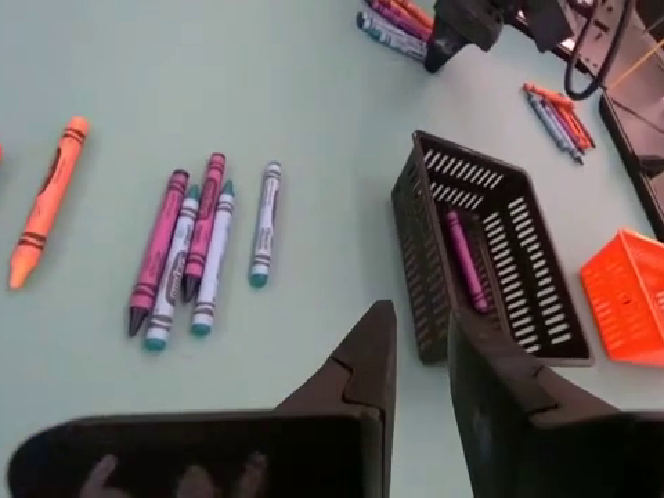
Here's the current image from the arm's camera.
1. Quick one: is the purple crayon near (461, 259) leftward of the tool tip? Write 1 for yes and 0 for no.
0
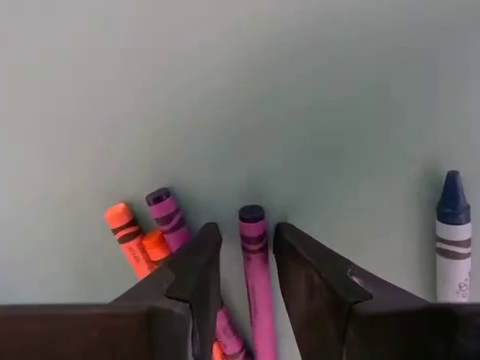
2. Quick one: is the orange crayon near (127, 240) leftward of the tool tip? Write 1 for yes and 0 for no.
1
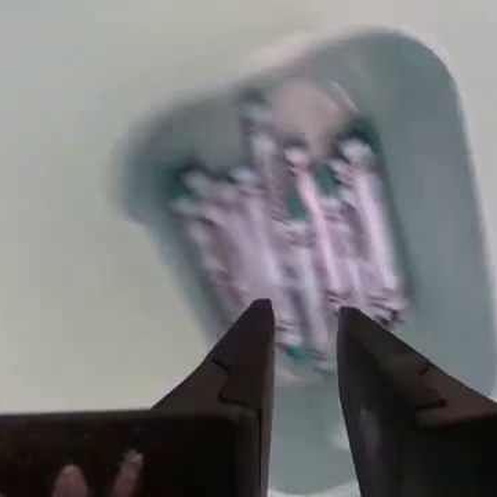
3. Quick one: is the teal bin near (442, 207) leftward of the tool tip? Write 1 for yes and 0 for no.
0
